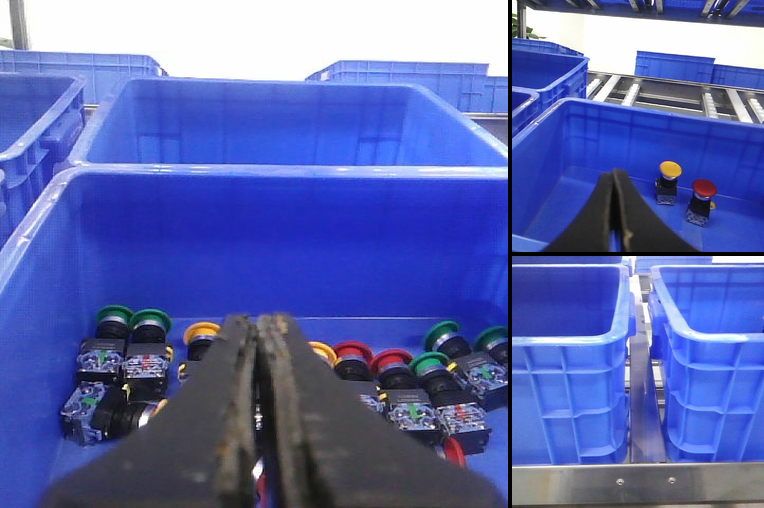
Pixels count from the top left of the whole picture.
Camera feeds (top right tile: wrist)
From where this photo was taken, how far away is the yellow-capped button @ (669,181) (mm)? Close to 428 mm.
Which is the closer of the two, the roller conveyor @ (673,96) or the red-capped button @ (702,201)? I'd say the red-capped button.
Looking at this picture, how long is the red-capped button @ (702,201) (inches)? I'd guess 3.0 in.
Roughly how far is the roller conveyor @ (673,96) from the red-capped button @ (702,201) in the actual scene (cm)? 63.2 cm or so.
